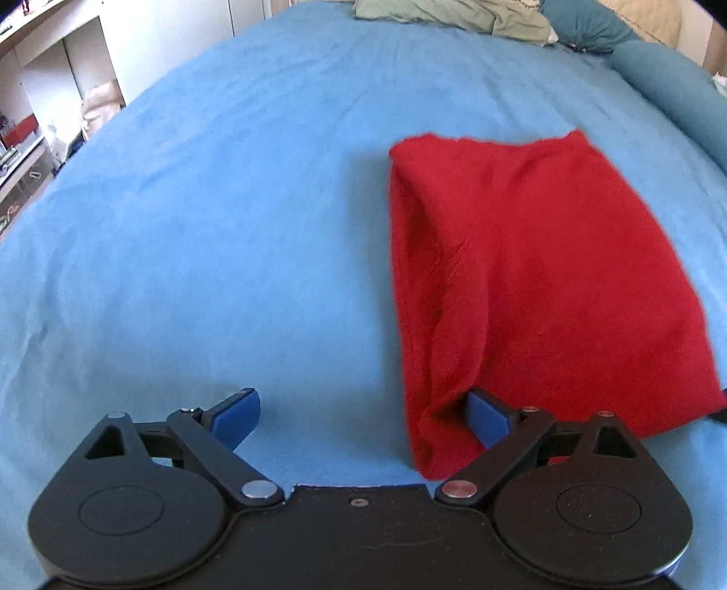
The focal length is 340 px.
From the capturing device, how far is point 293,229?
0.708 ft

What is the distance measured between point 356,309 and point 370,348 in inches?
0.95

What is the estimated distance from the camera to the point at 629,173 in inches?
11.52

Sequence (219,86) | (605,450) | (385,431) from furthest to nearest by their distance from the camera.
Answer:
(219,86), (385,431), (605,450)

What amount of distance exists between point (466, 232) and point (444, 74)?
406 mm

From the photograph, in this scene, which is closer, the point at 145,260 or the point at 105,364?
the point at 105,364

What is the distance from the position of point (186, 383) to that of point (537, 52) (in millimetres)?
1086

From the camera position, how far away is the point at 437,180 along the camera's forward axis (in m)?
0.203

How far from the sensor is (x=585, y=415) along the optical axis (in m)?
0.140

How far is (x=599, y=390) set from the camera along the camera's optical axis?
14.4 cm

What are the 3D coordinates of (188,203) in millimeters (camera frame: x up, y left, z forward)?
(89, 136, 234)

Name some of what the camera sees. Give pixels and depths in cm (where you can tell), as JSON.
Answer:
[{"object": "folded red cloth", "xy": [536, 281], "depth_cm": 17.6}, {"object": "blue bedspread", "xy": [204, 227], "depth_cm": 21.8}, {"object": "teal bolster", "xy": [672, 86]}]

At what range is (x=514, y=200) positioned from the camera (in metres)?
0.209

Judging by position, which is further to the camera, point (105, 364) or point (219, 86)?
point (219, 86)

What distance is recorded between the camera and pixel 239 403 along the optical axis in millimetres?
119

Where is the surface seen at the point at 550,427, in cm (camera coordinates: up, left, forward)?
(-3.2, -5.5, 8.2)

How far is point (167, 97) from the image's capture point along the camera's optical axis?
372 millimetres

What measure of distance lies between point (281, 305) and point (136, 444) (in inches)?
4.81
